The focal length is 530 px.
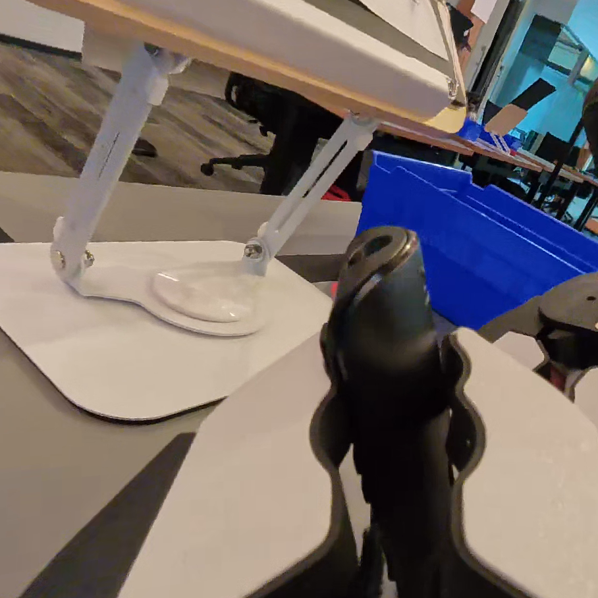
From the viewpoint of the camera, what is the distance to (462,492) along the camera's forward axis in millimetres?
74

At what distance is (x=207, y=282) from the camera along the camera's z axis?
379mm

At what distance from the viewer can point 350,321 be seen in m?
0.10

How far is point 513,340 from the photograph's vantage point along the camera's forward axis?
0.20 m

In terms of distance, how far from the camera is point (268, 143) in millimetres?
4542

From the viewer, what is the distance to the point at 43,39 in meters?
4.51

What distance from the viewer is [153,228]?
462mm

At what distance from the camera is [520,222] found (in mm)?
627

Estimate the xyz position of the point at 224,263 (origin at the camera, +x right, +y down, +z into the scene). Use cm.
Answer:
(-4.9, -2.1, 42.1)

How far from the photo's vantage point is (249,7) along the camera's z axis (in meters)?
0.22
